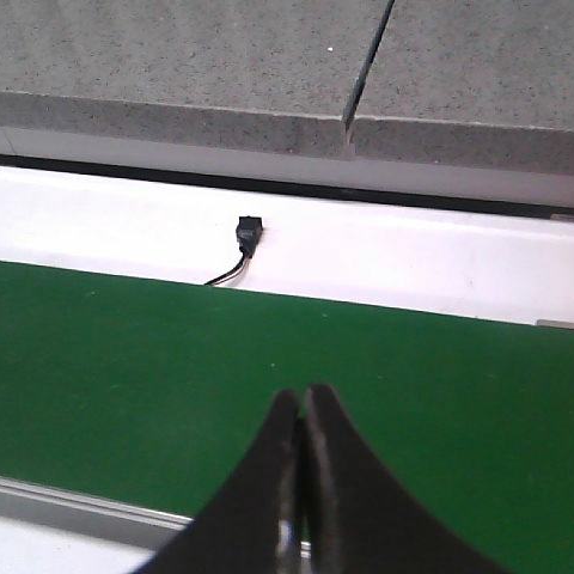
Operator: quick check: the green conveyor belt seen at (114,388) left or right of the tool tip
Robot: From what I can see, left.
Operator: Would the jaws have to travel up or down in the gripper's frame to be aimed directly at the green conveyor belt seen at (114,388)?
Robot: It's down in the gripper's frame.
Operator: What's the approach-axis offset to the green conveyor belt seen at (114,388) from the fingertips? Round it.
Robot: I'd say 0.20 m.
